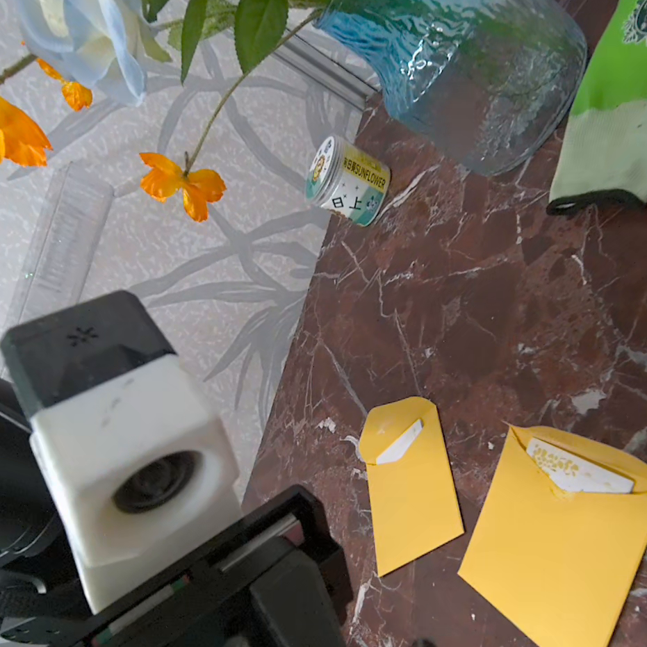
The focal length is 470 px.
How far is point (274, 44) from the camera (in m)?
0.331
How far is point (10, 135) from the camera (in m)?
0.249
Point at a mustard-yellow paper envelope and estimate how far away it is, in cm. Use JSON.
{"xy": [556, 549], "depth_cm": 28.7}
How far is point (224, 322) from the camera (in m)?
0.801
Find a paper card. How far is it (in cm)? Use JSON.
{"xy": [579, 477], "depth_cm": 28.5}
